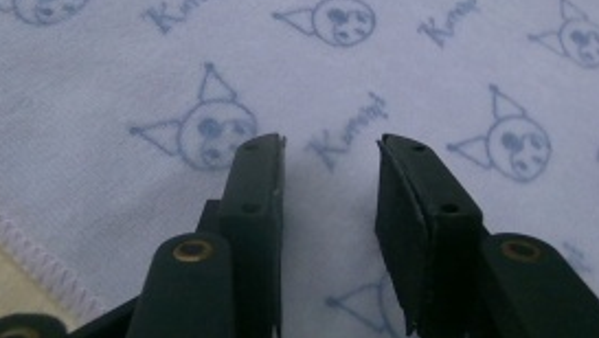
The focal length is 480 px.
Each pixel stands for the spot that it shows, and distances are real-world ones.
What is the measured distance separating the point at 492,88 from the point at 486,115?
1.3cm

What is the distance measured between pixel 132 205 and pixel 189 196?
12 mm

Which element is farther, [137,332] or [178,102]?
[178,102]

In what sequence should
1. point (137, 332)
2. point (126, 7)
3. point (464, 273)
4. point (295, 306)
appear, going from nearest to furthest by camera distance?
point (137, 332) → point (464, 273) → point (295, 306) → point (126, 7)

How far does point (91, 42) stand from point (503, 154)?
116 mm

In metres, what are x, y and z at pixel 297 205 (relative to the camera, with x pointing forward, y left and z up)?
(0.111, 0.001, -0.008)

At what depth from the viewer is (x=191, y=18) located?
130 mm

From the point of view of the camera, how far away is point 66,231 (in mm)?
91

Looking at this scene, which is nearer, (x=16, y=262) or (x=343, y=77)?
(x=16, y=262)

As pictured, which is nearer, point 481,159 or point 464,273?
point 464,273

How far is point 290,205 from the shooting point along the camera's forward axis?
0.110m

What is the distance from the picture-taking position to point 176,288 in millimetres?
63

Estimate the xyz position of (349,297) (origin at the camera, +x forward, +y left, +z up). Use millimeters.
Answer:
(99, -10, -26)

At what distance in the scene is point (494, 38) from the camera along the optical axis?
0.544 ft

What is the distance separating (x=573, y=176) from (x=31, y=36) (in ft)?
0.495

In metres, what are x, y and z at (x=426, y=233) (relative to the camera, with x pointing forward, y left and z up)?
(0.075, -0.020, -0.010)

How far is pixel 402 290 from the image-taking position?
0.282 feet

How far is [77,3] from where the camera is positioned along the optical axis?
116 millimetres

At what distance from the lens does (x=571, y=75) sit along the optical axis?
166mm

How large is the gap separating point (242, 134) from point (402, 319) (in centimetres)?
5.5

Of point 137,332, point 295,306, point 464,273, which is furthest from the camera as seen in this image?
point 295,306

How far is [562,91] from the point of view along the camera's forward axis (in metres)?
0.162

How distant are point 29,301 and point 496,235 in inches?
3.55
